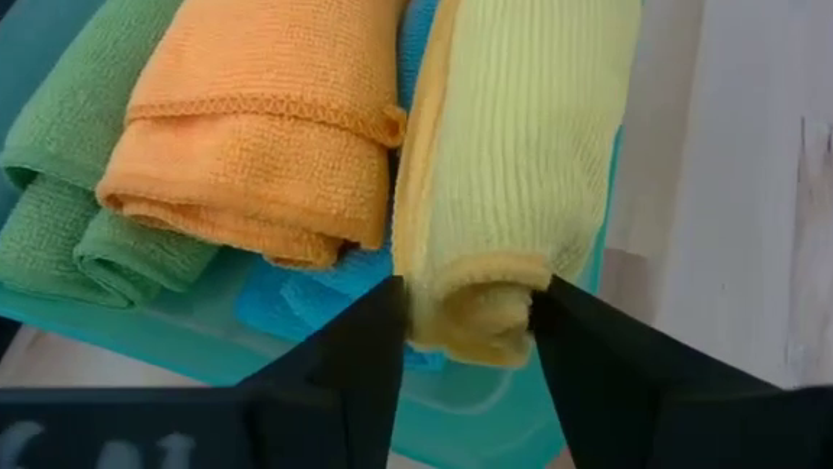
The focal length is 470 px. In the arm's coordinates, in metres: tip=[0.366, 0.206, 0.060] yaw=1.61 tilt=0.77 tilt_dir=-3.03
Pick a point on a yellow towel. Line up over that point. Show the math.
Yellow towel: at (512, 165)
Going straight down, the gripper lands at: (465, 294)
Gap right in the picture: about 0.011 m
Gap up in the picture: about 0.023 m
Picture right, in the arm's axes = (cos(yaw), sin(yaw)) = (cos(1.61), sin(1.61)) = (-0.039, 0.999)
Picture up, in the arm's axes = (-sin(yaw), cos(yaw)) = (-0.999, -0.039)
Move = gap right * picture right + gap up * picture up = 0.011 * (-0.039, 0.999) + 0.023 * (-0.999, -0.039) = (-0.023, 0.010) m
Target = tip + move = (0.366, 0.206) + (-0.023, 0.010) = (0.343, 0.216) m
Distance to move = sqrt((-0.023)^2 + 0.010^2) = 0.025 m
Lined up already (within 0.02 m)? 0.025 >= 0.02, so no
